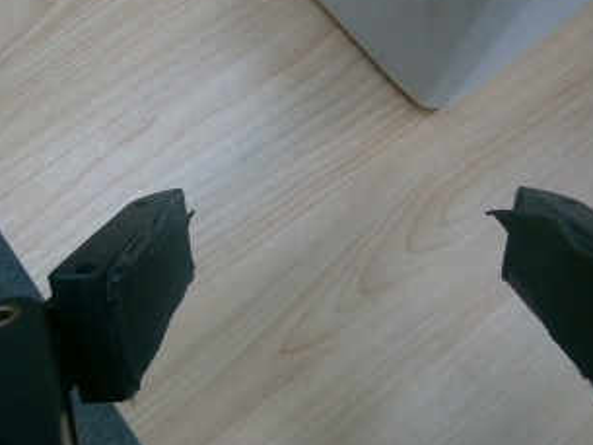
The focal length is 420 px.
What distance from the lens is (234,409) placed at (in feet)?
0.591

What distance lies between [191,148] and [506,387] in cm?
18.1

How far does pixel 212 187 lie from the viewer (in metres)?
0.200

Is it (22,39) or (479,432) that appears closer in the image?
(479,432)

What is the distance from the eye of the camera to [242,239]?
19.5 cm

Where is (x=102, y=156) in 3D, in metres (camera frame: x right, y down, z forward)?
(-0.092, -0.031, 0.202)

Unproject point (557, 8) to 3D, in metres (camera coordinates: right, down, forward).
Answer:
(0.107, -0.088, 0.166)

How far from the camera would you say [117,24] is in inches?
8.53

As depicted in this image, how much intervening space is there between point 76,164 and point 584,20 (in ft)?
0.896

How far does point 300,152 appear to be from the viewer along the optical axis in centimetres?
20.3

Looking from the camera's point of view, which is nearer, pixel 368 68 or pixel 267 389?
pixel 267 389

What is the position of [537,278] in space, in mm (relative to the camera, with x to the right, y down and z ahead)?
(51, 12, 87)

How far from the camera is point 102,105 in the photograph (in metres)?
0.207

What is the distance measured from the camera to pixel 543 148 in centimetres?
20.5

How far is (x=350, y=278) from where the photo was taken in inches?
7.54

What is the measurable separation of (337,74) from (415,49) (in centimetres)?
4.8

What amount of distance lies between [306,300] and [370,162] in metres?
0.073

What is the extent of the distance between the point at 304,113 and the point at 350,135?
0.083 ft

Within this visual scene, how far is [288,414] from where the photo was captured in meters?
0.180

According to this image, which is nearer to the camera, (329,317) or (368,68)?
(329,317)

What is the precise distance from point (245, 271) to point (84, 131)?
0.103m
